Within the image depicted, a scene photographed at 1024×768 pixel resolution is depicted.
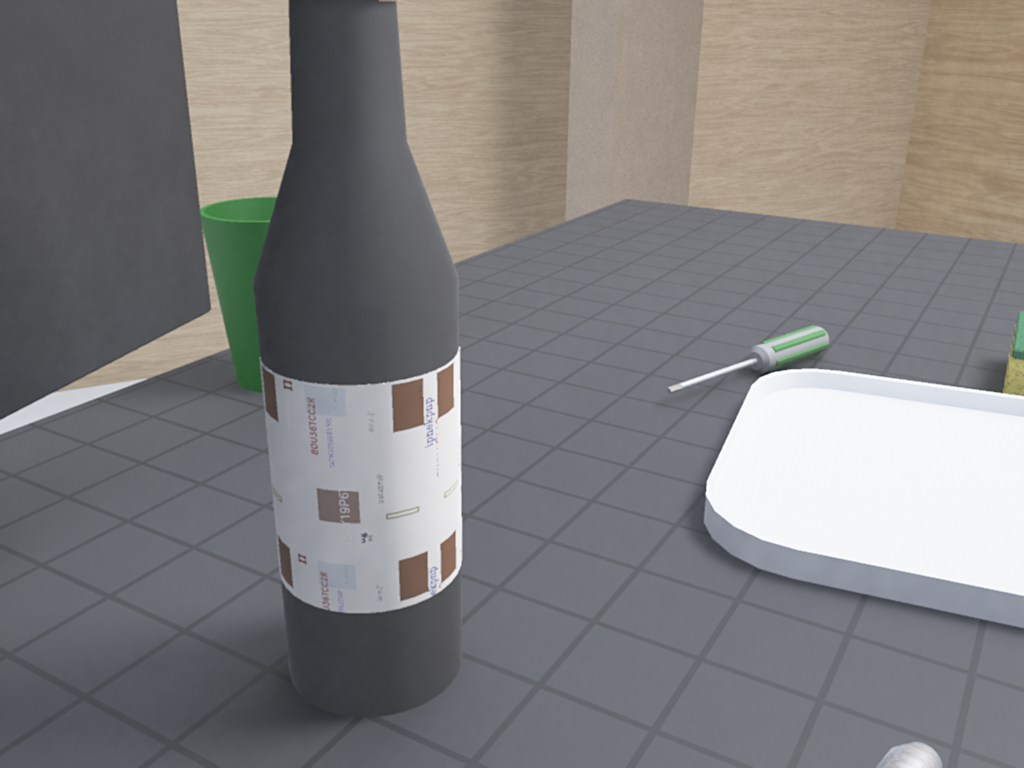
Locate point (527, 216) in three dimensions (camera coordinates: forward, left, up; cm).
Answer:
(308.6, -5.1, 54.8)

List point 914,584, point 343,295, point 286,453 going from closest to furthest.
point 343,295 → point 286,453 → point 914,584

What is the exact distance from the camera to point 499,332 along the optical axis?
666mm

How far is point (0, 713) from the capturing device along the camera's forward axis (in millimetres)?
304

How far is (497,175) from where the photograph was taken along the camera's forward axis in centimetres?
298.6

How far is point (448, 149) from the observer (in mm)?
2880

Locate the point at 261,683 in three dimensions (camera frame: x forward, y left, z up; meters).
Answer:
(0.318, 0.084, -0.101)

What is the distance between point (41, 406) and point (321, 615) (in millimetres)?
2498

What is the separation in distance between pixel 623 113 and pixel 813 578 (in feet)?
7.001

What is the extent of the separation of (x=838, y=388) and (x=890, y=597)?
216 millimetres

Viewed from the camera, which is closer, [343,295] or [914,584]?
[343,295]

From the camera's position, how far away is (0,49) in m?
0.260

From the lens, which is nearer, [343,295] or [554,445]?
[343,295]

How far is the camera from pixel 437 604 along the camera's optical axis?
301 mm

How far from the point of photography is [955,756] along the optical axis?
0.290 m

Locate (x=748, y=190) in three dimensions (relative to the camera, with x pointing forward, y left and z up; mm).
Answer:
(3483, -873, 714)

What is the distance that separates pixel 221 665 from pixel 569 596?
0.130m

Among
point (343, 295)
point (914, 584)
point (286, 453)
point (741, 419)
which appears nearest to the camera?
point (343, 295)

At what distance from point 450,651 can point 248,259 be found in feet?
0.938

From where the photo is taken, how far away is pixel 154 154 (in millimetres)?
330

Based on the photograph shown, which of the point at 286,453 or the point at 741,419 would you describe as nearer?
the point at 286,453

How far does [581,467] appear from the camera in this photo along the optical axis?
0.471 meters

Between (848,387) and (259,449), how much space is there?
1.112 ft
